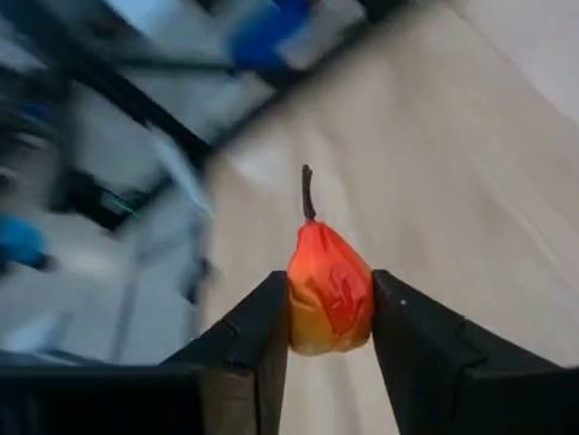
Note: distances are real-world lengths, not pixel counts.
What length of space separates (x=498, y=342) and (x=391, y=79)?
1.534 ft

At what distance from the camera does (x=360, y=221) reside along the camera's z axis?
400mm

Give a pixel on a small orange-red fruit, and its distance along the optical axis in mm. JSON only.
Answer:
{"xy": [331, 277], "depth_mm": 96}

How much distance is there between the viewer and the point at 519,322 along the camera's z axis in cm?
26.0

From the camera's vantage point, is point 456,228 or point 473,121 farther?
point 473,121

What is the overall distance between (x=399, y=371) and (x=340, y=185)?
0.37 meters

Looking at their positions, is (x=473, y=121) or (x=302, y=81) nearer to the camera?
(x=473, y=121)

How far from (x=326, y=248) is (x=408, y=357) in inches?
1.40

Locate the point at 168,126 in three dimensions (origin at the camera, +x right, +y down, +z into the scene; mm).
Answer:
(-197, -147, 637)

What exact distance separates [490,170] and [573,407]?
1.092 feet

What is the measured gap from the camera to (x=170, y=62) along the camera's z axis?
0.57m

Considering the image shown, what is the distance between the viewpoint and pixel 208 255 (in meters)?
0.55

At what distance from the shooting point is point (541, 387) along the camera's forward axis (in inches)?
1.60

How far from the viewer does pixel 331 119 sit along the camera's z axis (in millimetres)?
524

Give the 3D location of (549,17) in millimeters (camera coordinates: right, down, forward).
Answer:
(248, -190, 372)

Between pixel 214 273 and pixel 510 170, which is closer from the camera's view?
pixel 510 170

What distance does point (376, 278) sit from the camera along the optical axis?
0.318ft

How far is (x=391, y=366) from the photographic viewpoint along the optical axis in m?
0.09
